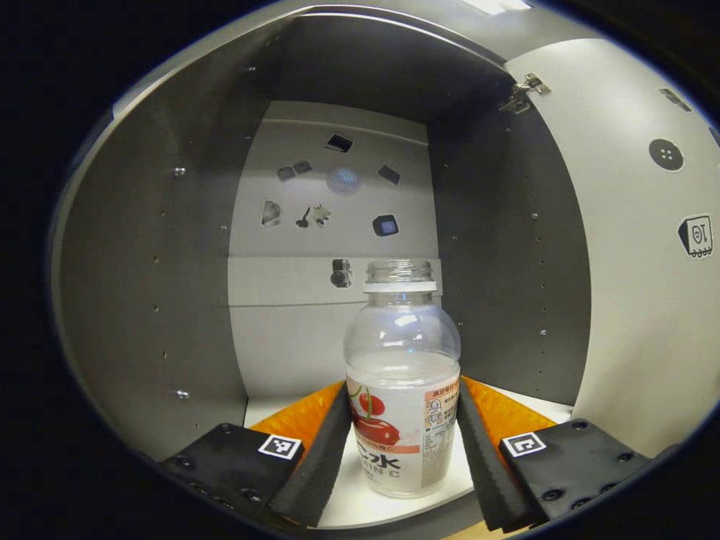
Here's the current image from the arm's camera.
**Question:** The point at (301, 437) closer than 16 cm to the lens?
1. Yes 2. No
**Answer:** 1. Yes

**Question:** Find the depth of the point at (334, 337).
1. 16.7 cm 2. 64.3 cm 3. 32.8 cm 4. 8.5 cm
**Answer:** 3. 32.8 cm

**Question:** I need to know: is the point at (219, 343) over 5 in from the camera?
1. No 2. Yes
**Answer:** 2. Yes

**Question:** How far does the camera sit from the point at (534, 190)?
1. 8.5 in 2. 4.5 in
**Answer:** 1. 8.5 in

